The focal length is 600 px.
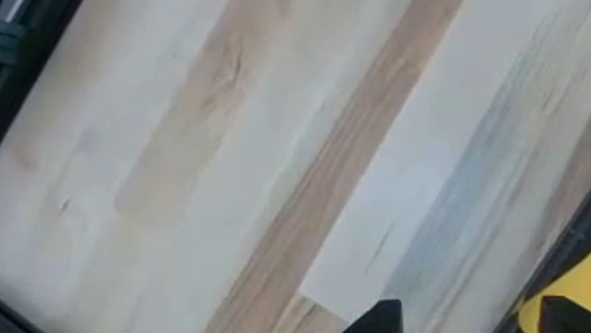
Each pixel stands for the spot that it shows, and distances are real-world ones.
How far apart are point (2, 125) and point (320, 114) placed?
0.21 meters

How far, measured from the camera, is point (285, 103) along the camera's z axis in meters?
0.37

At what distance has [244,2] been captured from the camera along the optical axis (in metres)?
0.39

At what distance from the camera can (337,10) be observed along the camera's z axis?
0.37 meters

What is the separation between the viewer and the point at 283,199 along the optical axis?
0.36 m

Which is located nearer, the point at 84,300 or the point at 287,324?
the point at 287,324

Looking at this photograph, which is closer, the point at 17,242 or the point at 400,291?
the point at 400,291

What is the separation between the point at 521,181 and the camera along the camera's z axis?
31.0 centimetres

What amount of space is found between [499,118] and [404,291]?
10.9cm

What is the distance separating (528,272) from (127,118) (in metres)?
0.26

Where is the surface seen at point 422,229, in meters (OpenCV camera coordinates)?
(0.070, 0.035, 0.325)

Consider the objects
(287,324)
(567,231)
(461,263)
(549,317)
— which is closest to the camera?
(549,317)

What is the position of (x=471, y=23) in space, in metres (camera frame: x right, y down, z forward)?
(0.100, -0.082, 0.338)

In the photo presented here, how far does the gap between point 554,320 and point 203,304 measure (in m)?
0.30

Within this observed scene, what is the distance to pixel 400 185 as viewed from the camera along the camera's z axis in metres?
0.33

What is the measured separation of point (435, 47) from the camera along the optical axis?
1.124 feet

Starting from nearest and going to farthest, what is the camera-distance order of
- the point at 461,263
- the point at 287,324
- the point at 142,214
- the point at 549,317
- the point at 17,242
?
the point at 549,317, the point at 461,263, the point at 287,324, the point at 142,214, the point at 17,242

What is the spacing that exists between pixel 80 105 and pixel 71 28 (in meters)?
0.05

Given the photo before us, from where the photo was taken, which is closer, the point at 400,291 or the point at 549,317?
the point at 549,317

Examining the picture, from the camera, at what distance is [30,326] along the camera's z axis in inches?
15.75

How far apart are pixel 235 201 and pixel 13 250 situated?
0.15 meters

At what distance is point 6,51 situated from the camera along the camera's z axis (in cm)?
41.6

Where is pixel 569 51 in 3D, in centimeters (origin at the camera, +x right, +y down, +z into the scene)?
(15.0, -6.4, 31.4)
